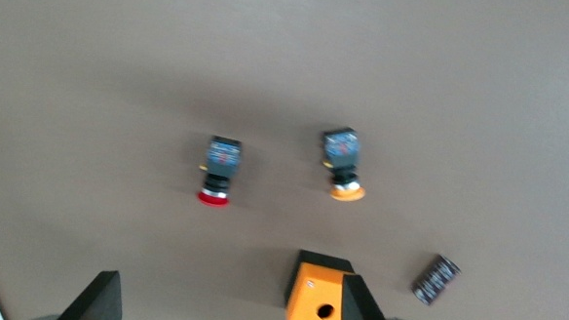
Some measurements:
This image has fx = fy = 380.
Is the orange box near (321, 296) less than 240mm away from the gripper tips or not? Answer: Nope
